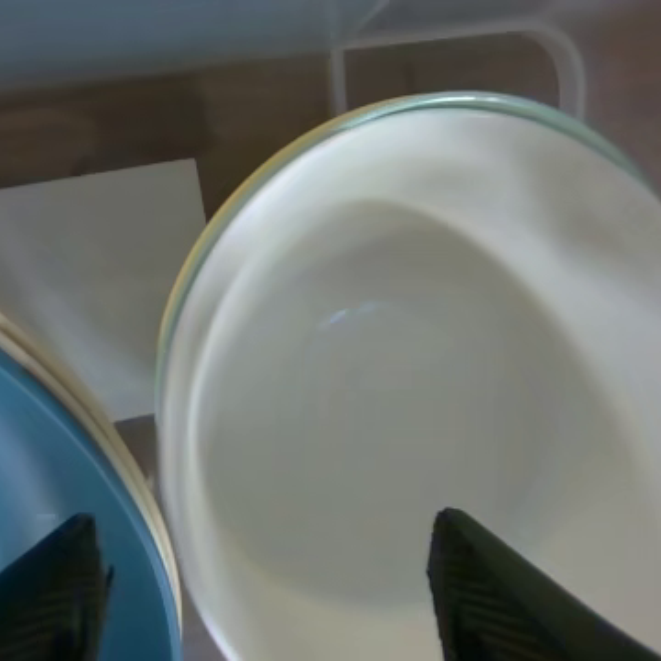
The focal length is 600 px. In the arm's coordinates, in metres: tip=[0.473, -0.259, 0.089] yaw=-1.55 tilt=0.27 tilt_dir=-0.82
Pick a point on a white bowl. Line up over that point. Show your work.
White bowl: pixel (448, 340)
Spot straight below the gripper: (210, 363)
Gap right in the picture ≈ 0.067 m
Gap up in the picture ≈ 0.010 m
Picture right, in the arm's axes = (cos(yaw), sin(yaw)) = (cos(-1.55), sin(-1.55)) = (0.021, -1.000)
Picture up, in the arm's axes = (-sin(yaw), cos(yaw)) = (1.000, 0.021)
Move = gap right * picture right + gap up * picture up = 0.067 * (0.021, -1.000) + 0.010 * (1.000, 0.021) = (0.011, -0.067) m
Goal = tip + move = (0.473, -0.259) + (0.011, -0.067) = (0.484, -0.326) m
Length of the move = sqrt(0.011^2 + (-0.067)^2) = 0.068 m
Lined up before moving (within 0.02 m)? 0.068 >= 0.02, so no
